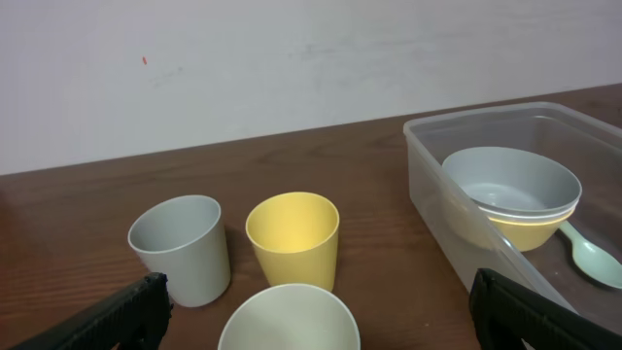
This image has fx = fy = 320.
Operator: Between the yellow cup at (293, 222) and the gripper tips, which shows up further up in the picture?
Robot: The yellow cup at (293, 222) is further up in the picture.
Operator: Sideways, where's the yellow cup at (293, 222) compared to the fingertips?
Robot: To line the gripper up with the yellow cup at (293, 222), it needs to move 1.9 cm left.
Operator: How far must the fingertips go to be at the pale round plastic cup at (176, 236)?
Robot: The straight-line distance between the gripper tips and the pale round plastic cup at (176, 236) is 25.1 cm.
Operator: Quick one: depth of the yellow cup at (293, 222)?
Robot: Relative to the camera, the yellow cup at (293, 222) sits at a depth of 30.0 cm.
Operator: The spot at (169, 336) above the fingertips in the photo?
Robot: No.
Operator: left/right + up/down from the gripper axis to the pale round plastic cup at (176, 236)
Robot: In the tool frame, pointing the fingers straight at the pale round plastic cup at (176, 236) calls for a shift of 13.3 cm left and 11.6 cm down.
